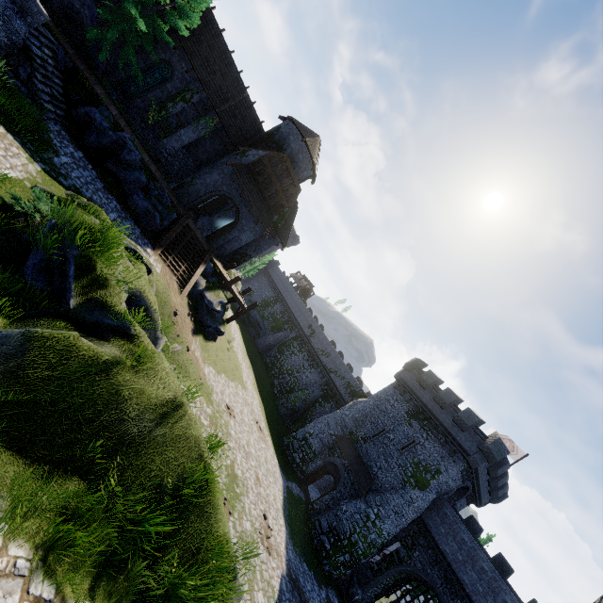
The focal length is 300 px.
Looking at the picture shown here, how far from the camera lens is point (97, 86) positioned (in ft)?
57.2

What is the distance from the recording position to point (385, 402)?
103ft

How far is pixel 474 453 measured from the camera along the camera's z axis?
24.5 metres

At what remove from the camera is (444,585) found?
22.4 meters

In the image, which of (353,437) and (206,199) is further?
(353,437)

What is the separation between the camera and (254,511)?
16.4m

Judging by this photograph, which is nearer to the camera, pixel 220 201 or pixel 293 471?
pixel 293 471

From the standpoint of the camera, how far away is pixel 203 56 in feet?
70.8

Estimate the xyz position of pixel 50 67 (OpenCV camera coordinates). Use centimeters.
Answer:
(-1155, -1077, 1387)

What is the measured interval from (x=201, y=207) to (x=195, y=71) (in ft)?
47.0

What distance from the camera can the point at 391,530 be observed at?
2369cm

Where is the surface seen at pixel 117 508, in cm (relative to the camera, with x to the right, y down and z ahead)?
(-286, 321, 468)

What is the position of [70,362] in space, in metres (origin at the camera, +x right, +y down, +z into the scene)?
(-3.87, 1.02, 5.05)

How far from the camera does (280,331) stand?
51.6m

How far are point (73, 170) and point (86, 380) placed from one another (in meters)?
12.6

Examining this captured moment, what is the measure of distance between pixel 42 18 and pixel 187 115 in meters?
10.9

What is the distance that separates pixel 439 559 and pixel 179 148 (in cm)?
3772

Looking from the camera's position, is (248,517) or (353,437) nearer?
(248,517)

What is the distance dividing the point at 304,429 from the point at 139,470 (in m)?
28.4

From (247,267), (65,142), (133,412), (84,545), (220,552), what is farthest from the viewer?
(247,267)

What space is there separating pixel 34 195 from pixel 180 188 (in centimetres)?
1597

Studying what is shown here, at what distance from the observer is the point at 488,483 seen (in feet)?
89.3

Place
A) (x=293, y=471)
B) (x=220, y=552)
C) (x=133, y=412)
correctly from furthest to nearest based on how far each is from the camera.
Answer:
(x=293, y=471), (x=220, y=552), (x=133, y=412)
